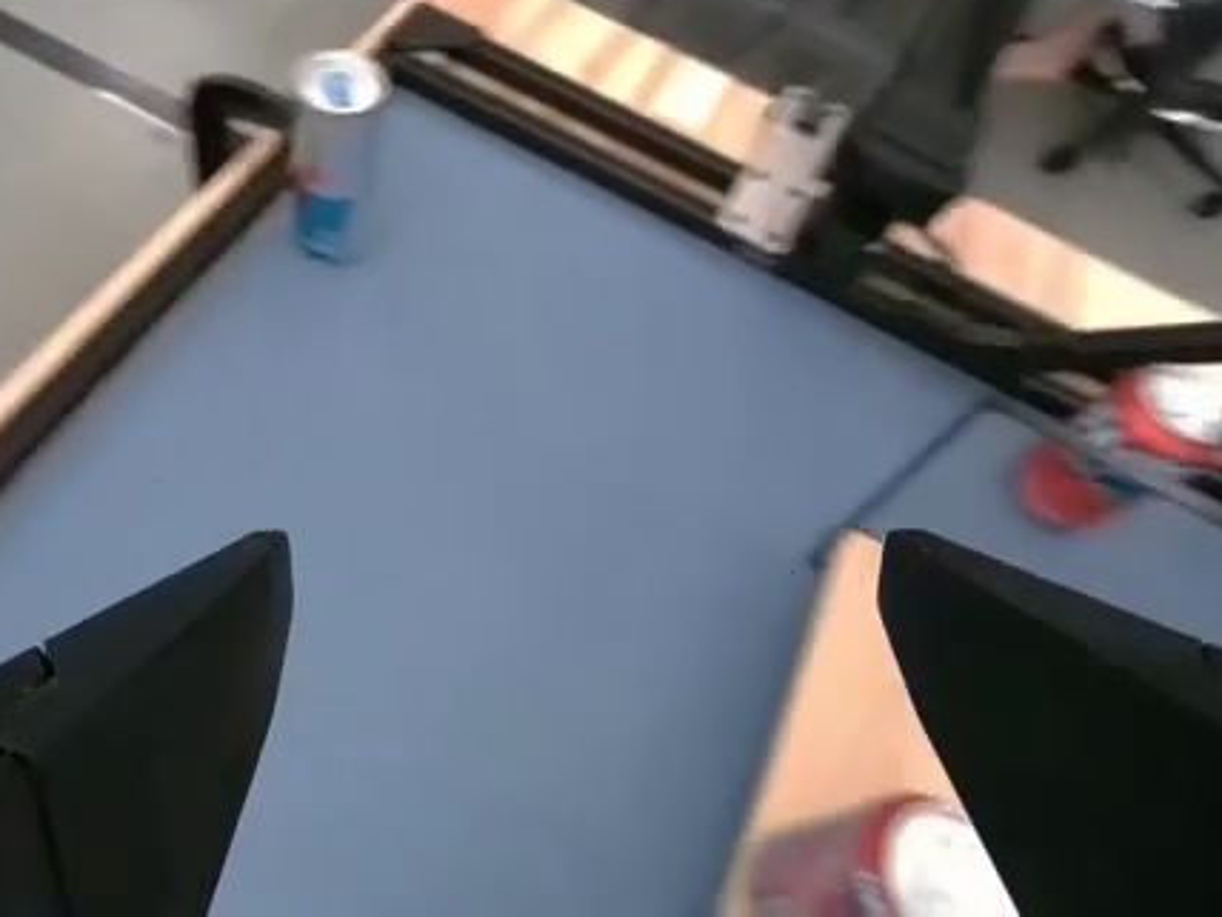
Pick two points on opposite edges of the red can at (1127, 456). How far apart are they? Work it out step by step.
Physical size ≈ 6.3 cm
Endpoints: (1099, 403), (1146, 492)
Size in pixels = sqrt((1146 - 1099)^2 + (492 - 403)^2) = 101 px
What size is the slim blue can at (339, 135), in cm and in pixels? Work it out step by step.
Physical size ≈ 14.2 cm
Endpoints: (334, 261), (343, 50)
Size in pixels = sqrt((343 - 334)^2 + (261 - 50)^2) = 211 px
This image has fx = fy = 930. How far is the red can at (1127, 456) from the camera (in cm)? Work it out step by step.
Distance = focal length * physical size / size in pixels = 930 * 6.3 / 101 = 58.0 cm
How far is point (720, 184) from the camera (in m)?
0.76
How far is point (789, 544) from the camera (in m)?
0.59
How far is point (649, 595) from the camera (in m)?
0.56
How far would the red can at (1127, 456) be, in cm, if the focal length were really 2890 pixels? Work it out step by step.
Distance = focal length * physical size / size in pixels = 2890 * 6.3 / 101 = 180.3 cm
